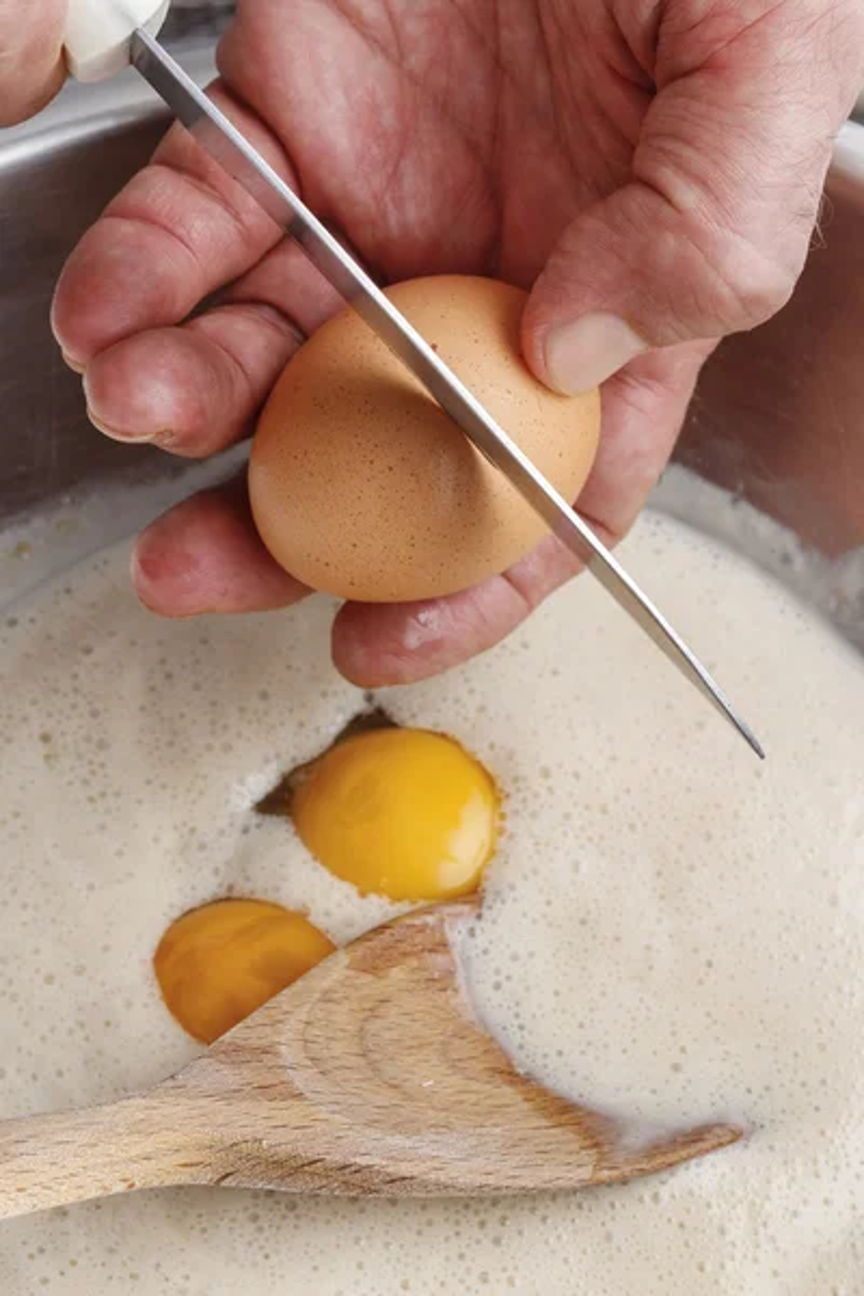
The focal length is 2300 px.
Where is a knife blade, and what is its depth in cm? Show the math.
Location: (415, 351)
Edges: (91, 1), (759, 752)
Size in pixels = √((759 - 91)² + (752 - 1)²) = 1005 px
Real size ≈ 15.1 cm
Distance from the camera = focal length · real size / size in pixels = 2300 · 15.1 / 1005 = 34.6 cm
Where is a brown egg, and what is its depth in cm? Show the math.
Location: (405, 452)
Edges: (271, 551), (525, 366)
Size in pixels = √((525 - 271)² + (551 - 366)²) = 314 px
Real size ≈ 5.1 cm
Distance from the camera = focal length · real size / size in pixels = 2300 · 5.1 / 314 = 37.4 cm
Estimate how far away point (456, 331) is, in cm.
36.6
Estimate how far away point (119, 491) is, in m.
0.495
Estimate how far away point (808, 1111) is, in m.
0.426
